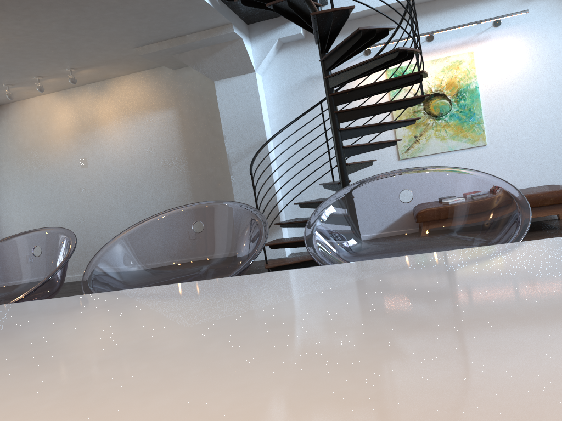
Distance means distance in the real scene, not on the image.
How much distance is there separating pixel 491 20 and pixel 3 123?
7.35 meters

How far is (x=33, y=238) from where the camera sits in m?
1.72

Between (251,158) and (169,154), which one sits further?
(169,154)

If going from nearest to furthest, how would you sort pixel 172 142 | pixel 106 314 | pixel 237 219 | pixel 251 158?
pixel 106 314, pixel 237 219, pixel 251 158, pixel 172 142

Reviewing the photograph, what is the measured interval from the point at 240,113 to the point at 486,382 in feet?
21.2

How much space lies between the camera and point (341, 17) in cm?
437

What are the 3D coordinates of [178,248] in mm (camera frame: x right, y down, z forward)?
(-328, 120, 1551)

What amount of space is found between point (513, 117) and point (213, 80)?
3938mm

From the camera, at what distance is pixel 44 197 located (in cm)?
782

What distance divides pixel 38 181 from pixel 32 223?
0.71 metres

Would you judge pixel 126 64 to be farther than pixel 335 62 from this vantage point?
Yes

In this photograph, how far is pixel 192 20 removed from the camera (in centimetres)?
547

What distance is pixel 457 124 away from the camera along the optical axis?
628cm

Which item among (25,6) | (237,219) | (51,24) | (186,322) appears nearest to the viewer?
(186,322)

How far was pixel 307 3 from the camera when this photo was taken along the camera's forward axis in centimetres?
438

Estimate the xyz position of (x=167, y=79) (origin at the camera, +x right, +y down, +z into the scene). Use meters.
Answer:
(-1.66, -1.93, 7.15)

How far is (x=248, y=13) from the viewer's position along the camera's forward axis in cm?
607

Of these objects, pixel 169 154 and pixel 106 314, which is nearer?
pixel 106 314

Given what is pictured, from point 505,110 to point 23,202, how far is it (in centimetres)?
734

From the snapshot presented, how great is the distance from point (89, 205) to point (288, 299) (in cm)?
754

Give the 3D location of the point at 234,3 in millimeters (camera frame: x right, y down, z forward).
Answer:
(-540, -2413, 5668)

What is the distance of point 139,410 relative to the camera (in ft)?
1.42

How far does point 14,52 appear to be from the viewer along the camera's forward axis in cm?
555
